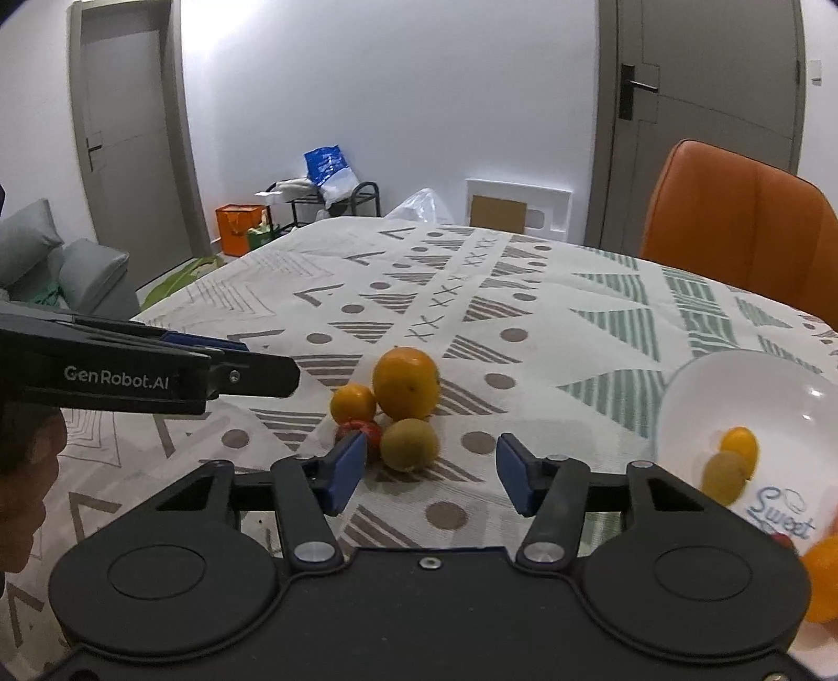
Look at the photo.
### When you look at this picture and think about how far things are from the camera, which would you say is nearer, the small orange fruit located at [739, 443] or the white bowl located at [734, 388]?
the small orange fruit

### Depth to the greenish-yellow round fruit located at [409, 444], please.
17.5 cm

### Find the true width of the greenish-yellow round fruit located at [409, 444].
2.8 cm

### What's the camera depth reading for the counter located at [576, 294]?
31.8 cm

